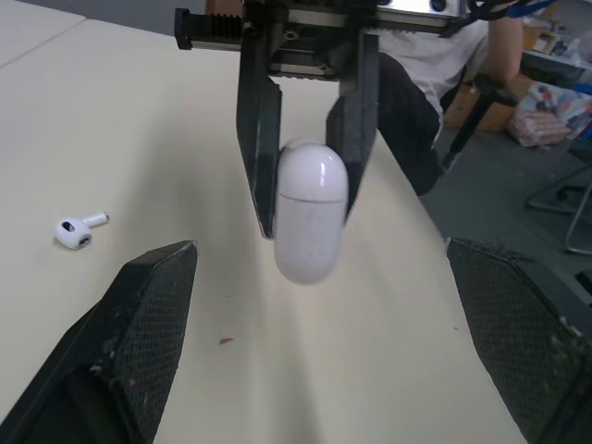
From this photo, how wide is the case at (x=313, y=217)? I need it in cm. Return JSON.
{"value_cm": 1.9}
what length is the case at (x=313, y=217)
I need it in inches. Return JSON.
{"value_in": 1.6}
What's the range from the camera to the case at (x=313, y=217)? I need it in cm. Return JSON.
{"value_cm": 9.4}
